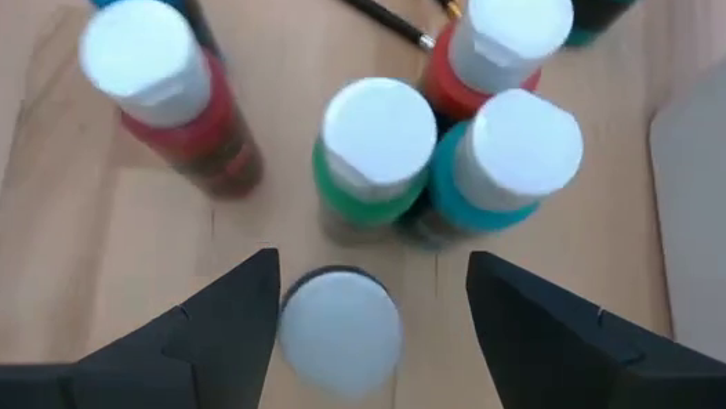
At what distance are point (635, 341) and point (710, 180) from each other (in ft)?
0.48

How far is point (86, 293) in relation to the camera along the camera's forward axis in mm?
184

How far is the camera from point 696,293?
186 mm

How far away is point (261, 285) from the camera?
0.09 metres

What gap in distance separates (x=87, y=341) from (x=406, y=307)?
0.14 metres

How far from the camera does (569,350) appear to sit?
6.9 centimetres

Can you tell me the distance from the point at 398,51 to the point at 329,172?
128 mm

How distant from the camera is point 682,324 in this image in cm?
19.5

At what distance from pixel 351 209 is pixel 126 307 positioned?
0.12m

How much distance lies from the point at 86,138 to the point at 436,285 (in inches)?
6.76

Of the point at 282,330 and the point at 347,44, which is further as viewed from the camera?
the point at 347,44

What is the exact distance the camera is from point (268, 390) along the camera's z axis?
18.2 centimetres

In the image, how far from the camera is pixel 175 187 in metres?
0.20

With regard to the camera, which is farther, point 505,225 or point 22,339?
point 22,339

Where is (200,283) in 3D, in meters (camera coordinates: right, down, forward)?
(-0.070, 0.034, 0.189)

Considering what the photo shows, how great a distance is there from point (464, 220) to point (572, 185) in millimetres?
110

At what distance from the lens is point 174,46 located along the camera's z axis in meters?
0.10

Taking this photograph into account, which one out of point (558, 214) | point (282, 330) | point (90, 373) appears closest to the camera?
point (90, 373)

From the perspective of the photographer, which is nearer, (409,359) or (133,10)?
(133,10)

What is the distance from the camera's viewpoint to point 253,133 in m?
0.20

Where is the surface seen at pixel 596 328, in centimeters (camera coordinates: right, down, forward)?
(3.6, 1.9, 7.0)

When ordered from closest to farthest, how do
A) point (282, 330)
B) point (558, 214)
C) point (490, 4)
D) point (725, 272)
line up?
point (282, 330) → point (490, 4) → point (725, 272) → point (558, 214)

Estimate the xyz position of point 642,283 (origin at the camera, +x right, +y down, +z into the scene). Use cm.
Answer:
(12.3, 3.5, 20.3)
